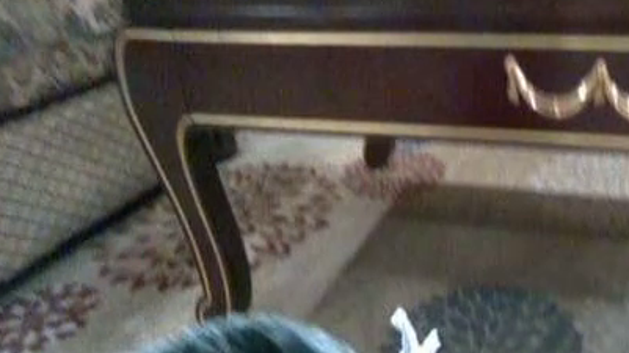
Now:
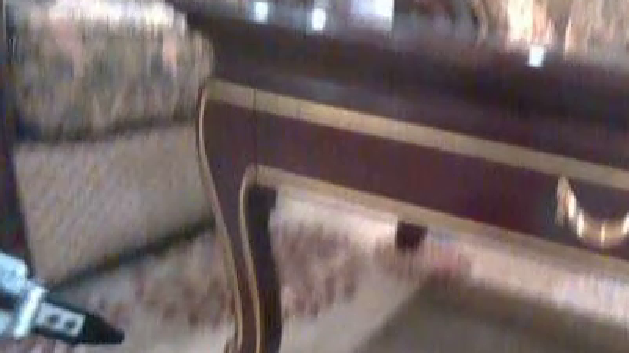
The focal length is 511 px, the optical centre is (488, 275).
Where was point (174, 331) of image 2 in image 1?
[145, 302]
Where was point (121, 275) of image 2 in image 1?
[82, 257]
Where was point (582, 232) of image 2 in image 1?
[538, 109]
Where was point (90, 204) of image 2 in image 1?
[31, 190]
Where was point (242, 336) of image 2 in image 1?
[210, 292]
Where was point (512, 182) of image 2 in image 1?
[457, 71]
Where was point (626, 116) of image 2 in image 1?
out of view
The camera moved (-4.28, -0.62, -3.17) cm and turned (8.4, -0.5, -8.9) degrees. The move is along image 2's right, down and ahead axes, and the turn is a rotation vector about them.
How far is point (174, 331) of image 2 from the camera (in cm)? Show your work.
Same point in image 1: (145, 302)
Lens distortion: small, but non-square pixels can throw off triangulation
Estimated depth: about 104.2 cm
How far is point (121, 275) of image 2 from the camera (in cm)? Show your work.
Same point in image 1: (82, 257)
Lens distortion: small
With the camera's turn undone = (82, 257) rotated by (-8.4, 0.5, 8.9) degrees = (92, 270)
Disparity in x = 92 - 121 = -29 px
Pixels from centre = 92 - 488 = -396 px
Depth = (focal length * move right - pixels from centre * move ahead) / disparity = (511 * (-4.28) - (-396) * (-3.17)) / (-29) = (-2187.08 - 1255.32) / (-29) = -3442.4 / (-29) = 118.7 cm
